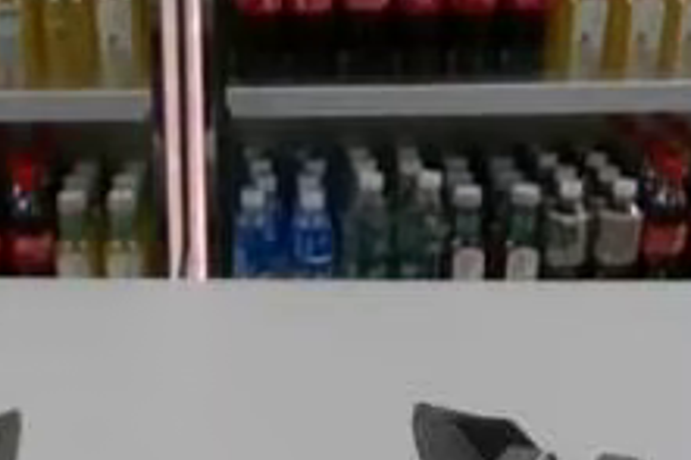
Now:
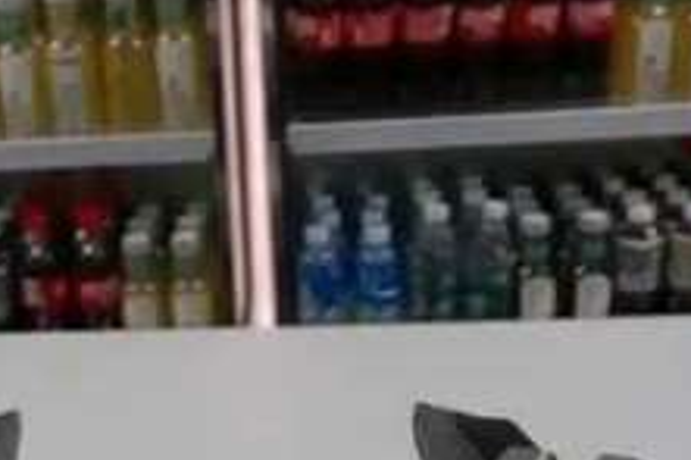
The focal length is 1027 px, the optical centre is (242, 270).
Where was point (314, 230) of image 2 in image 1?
[250, 193]
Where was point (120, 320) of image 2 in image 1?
[53, 275]
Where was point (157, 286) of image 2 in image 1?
[92, 244]
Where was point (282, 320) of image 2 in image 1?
[217, 279]
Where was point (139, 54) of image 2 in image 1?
[78, 10]
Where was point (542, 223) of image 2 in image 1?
[475, 195]
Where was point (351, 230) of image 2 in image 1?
[287, 194]
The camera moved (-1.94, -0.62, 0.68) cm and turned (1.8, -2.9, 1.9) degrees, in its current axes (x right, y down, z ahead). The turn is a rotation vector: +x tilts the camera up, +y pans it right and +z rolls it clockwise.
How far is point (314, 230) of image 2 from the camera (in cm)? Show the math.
Same point in image 1: (250, 193)
Lens distortion: small
Corrected for the turn = (250, 193) rotated by (-1.8, 2.9, -1.9) degrees = (300, 224)
Disparity in x = 300 − 314 = -14 px
Pixels from centre = 300 − 242 = 58 px
Depth = (focal length × move right − pixels from centre × move ahead) / disparity = (1027 × (-1.94) − 58 × 0.68) / (-14) = (-1992.38 − 39.44) / (-14) = -2031.82 / (-14) = 145.1 cm
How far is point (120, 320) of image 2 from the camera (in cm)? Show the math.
Same point in image 1: (53, 275)
Lens distortion: small
Corrected for the turn = (53, 275) rotated by (-1.8, 2.9, -1.9) degrees = (107, 312)
Disparity in x = 107 − 120 = -13 px
Pixels from centre = 107 − 242 = -135 px
Depth = (focal length × move right − pixels from centre × move ahead) / disparity = (1027 × (-1.94) − (-135) × 0.68) / (-13) = (-1992.38 − (-91.8)) / (-13) = -1900.58 / (-13) = 146.2 cm
